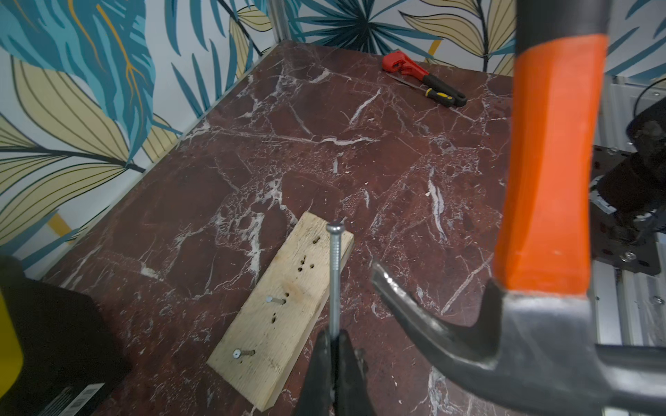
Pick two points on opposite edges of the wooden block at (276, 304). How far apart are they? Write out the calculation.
True span ≈ 8.3 cm
Endpoints: (253, 290), (312, 328)
Span in pixels = √((312 - 253)² + (328 - 290)²) = 70 px
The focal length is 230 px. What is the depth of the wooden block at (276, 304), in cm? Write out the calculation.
Depth = focal length · true span / span in pixels = 230 · 8.3 / 70 = 27.3 cm
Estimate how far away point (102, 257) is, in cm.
37.5
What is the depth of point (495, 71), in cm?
55.1
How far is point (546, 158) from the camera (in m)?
0.072
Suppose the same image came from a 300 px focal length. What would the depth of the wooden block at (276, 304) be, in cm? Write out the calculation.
Depth = focal length · true span / span in pixels = 300 · 8.3 / 70 = 35.6 cm
